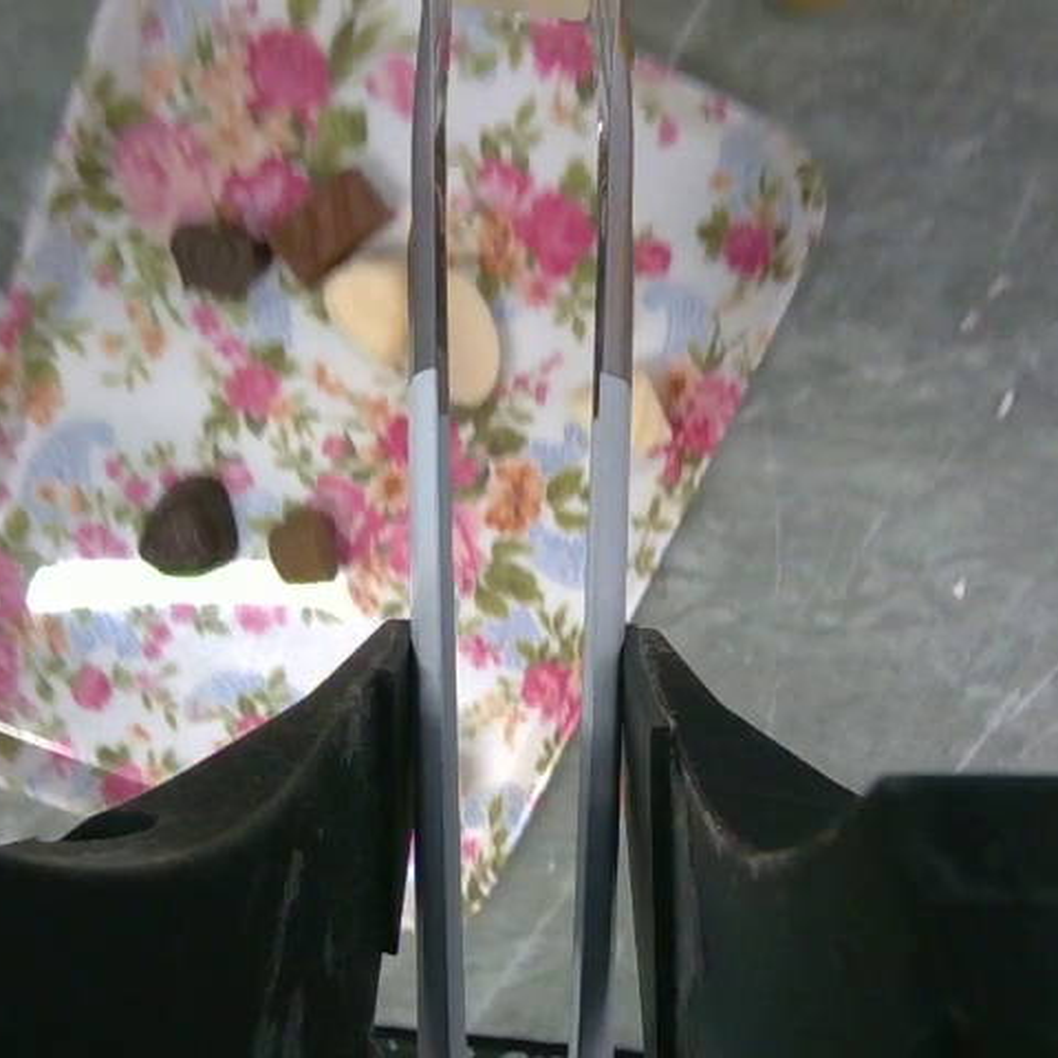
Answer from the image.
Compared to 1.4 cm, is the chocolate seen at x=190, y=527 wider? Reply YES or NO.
YES
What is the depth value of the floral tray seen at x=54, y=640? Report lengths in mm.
323 mm
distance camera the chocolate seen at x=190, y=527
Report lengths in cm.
30.2 cm
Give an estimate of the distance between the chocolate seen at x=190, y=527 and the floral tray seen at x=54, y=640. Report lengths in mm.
71 mm
